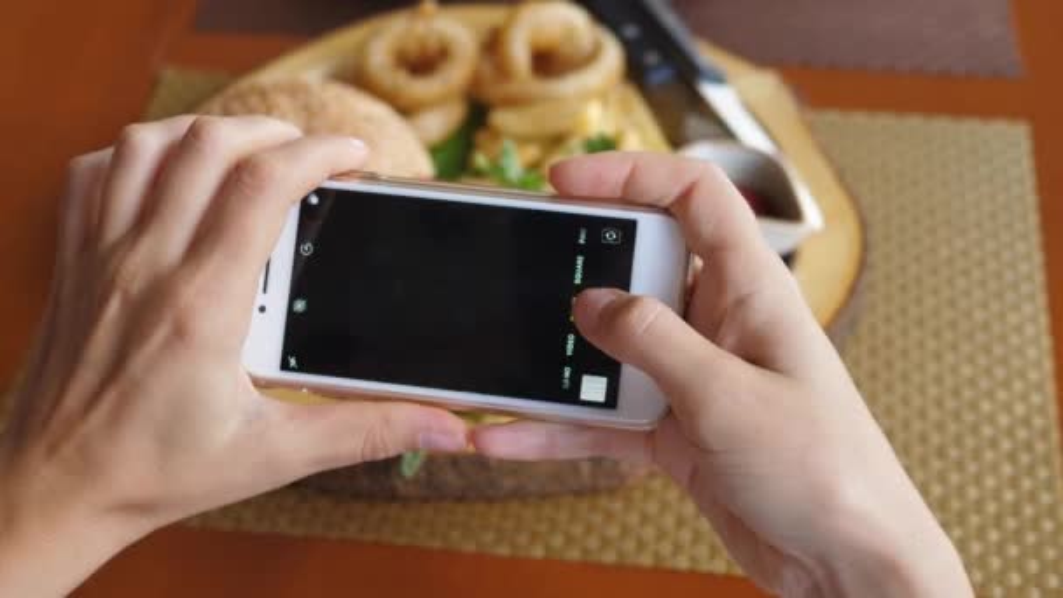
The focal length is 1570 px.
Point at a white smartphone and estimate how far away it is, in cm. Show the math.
Position in the image: (460, 298)
Edge pixels: (261, 291), (680, 308)
Size in the image = sqrt((680 - 261)^2 + (308 - 291)^2) = 419 px
True size ≈ 13.8 cm
Depth = focal length * true size / size in the image = 1570 * 13.8 / 419 = 51.7 cm
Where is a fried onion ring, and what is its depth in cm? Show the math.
Position in the image: (553, 83)
Edge pixels: (472, 91), (623, 63)
Size in the image = sqrt((623 - 472)^2 + (91 - 63)^2) = 154 px
True size ≈ 6.7 cm
Depth = focal length * true size / size in the image = 1570 * 6.7 / 154 = 68.3 cm
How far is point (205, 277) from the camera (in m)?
0.47
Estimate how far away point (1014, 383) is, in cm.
64.6
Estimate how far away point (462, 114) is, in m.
0.71
